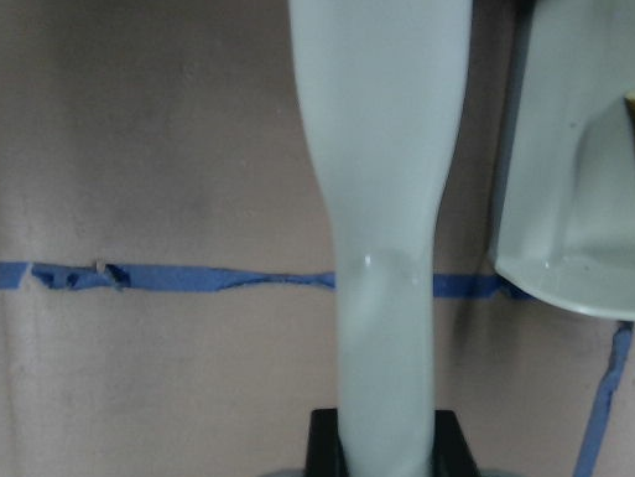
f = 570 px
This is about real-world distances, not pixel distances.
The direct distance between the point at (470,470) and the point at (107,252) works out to 5.5in.
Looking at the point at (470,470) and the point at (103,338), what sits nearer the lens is the point at (470,470).
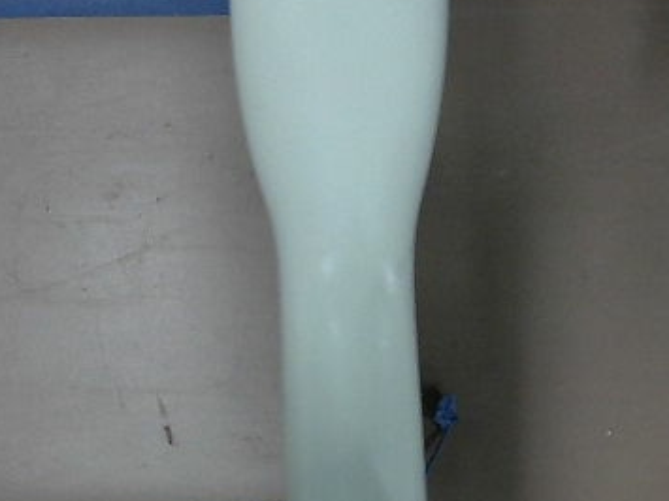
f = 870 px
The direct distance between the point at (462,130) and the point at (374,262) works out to 9.7in.
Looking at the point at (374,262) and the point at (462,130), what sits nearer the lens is the point at (374,262).
